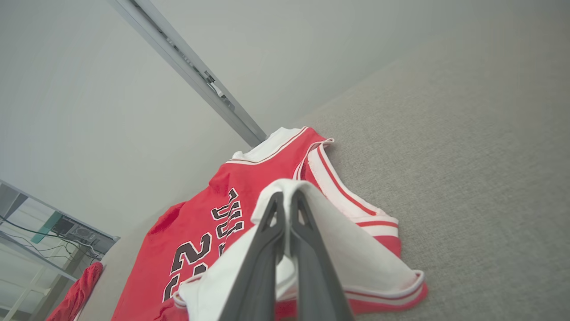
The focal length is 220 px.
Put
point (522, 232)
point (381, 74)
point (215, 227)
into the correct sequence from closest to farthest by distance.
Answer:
point (522, 232)
point (215, 227)
point (381, 74)

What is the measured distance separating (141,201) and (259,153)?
2.767 ft

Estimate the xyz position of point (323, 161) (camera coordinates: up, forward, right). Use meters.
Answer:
(0.018, 0.233, 0.041)

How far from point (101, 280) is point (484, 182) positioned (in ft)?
2.211

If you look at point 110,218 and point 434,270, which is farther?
point 110,218

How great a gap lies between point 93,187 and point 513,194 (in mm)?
1206

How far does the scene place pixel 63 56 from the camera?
1.829 feet

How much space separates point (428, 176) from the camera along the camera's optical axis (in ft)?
0.588

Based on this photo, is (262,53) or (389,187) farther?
(262,53)

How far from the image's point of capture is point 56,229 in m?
1.403

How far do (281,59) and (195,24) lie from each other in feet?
0.735

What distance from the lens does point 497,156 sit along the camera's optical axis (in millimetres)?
158

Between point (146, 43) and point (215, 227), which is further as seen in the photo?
point (146, 43)

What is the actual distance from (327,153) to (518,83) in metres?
0.186

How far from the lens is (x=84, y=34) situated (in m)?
0.527

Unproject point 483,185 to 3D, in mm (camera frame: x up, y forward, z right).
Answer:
(-5, 152, 141)

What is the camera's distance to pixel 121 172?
32.92 inches

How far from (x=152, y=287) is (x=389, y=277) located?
31.6 centimetres

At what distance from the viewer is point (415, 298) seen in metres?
0.130

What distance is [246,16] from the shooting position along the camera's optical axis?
0.515 m

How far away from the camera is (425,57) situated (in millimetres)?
299

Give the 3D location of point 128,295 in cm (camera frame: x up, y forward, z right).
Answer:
(-17.8, 32.7, -23.7)

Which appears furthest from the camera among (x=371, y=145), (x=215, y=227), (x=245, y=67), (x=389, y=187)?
(x=245, y=67)
